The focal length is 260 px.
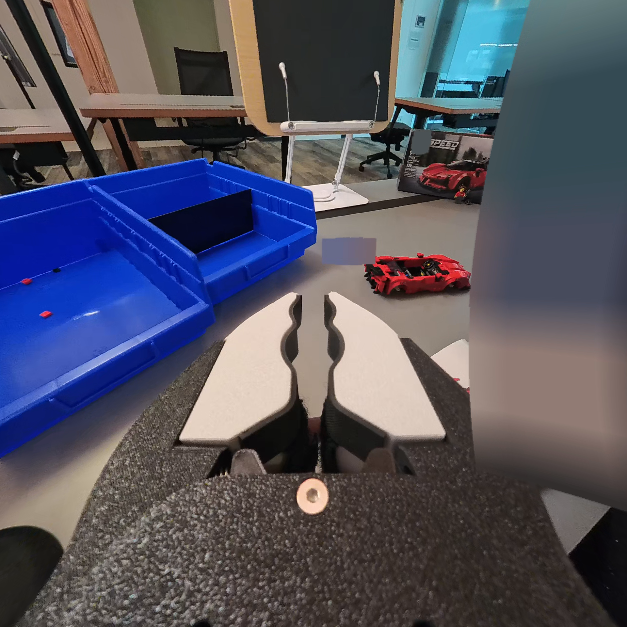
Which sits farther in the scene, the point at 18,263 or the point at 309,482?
the point at 18,263

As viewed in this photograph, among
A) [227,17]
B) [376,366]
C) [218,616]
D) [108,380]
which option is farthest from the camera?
[227,17]

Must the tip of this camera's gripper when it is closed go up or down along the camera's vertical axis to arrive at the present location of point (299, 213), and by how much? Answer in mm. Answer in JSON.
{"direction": "up", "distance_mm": 150}

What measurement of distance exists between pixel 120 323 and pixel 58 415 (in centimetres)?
12.7

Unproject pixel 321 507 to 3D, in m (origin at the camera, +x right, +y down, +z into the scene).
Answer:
(0.002, 0.038, 0.051)

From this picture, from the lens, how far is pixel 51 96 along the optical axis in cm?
373.7

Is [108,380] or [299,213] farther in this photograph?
[299,213]

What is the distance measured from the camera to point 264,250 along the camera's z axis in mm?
356

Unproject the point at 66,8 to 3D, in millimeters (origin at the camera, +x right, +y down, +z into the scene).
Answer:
(-1494, -1843, 1589)

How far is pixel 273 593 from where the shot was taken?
3.9 centimetres

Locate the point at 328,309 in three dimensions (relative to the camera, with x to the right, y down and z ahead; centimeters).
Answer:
(0.7, -0.2, 12.1)

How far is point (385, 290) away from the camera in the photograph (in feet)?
1.279

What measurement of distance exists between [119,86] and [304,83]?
18.592ft

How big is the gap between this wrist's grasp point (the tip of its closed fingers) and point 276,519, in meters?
0.108

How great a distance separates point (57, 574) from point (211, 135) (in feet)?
6.120

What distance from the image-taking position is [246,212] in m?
0.474

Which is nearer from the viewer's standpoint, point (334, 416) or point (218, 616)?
point (218, 616)

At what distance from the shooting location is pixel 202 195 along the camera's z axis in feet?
1.748

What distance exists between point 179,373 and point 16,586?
160mm

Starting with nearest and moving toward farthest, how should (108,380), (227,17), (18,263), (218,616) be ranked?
(218,616) → (108,380) → (18,263) → (227,17)

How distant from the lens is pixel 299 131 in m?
0.523

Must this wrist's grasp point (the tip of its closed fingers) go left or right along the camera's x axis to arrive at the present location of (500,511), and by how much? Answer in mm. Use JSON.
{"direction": "right", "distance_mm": 36}

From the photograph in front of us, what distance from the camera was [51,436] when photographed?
0.742 feet

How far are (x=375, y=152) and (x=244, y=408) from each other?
4869 mm

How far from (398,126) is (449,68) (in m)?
2.917

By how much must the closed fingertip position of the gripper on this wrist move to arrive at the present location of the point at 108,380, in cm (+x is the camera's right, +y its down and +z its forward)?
(-17.8, 6.7, 8.5)

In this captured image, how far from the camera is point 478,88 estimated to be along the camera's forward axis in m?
4.688
